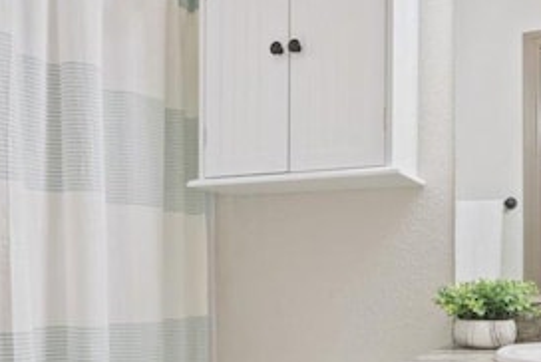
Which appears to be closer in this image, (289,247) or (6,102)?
(6,102)

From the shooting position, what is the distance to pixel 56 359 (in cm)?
128

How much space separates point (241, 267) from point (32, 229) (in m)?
0.68

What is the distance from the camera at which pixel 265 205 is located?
1769mm

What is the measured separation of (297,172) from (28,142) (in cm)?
61

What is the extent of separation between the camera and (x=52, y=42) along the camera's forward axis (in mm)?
1394

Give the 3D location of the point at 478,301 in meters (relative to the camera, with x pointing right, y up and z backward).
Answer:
(0.48, -0.28, -1.31)

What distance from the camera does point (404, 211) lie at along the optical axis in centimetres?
157

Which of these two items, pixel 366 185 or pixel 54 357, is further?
pixel 366 185

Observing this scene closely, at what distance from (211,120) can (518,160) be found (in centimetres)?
79

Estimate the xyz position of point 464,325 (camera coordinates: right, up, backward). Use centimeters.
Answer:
(45, -33, -130)

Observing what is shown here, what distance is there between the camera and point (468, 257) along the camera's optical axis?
1463mm

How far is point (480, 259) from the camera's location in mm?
1448

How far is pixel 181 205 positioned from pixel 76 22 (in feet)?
1.78

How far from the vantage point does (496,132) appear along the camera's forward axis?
58.4 inches

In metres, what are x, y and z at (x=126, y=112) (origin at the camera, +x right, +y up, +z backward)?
(-0.35, 0.16, -1.53)

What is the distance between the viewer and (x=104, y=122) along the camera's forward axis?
1484 mm

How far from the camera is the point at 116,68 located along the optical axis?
5.06 ft

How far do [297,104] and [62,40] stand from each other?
1.81 feet

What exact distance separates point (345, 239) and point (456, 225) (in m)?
0.31

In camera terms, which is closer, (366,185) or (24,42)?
(24,42)
